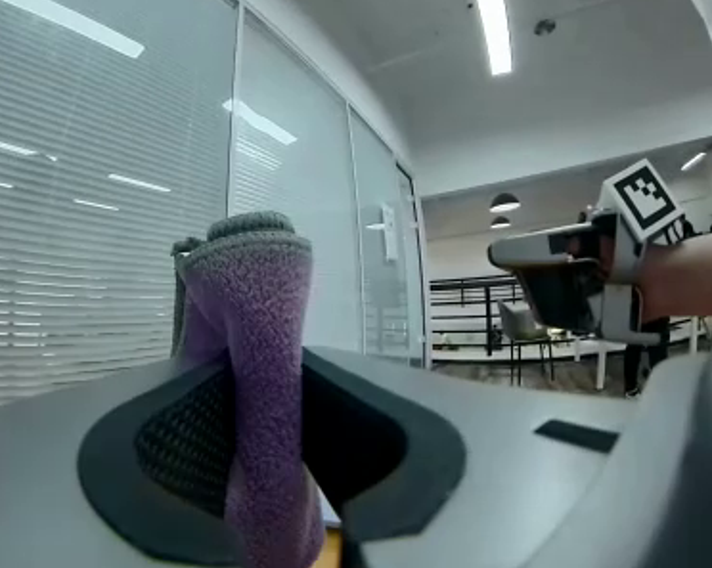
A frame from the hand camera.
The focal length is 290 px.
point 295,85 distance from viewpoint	49.8 inches
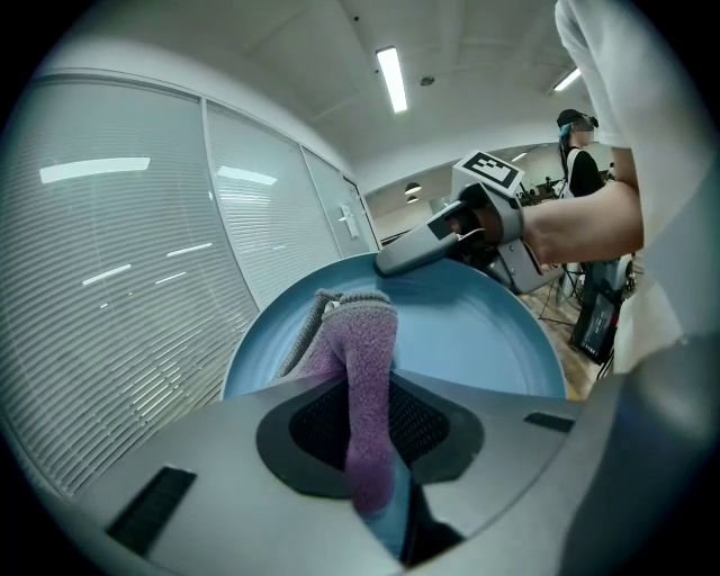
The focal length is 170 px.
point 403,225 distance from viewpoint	220.7 inches
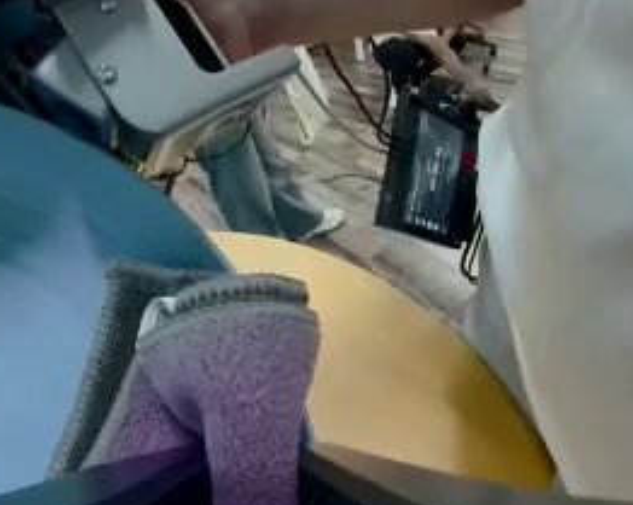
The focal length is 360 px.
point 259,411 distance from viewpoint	3.3 inches
